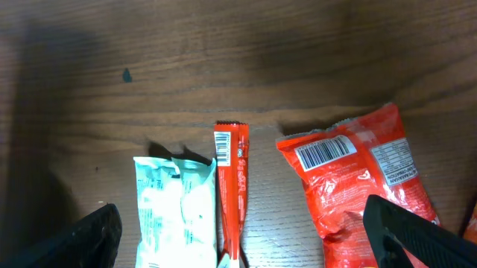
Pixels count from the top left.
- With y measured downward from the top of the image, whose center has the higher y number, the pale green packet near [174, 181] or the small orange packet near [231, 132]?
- the pale green packet
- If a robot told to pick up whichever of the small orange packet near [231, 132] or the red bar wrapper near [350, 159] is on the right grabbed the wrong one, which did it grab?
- the small orange packet
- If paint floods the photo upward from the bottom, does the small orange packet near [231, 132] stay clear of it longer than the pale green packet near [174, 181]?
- yes
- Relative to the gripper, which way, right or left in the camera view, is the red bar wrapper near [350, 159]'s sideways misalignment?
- right
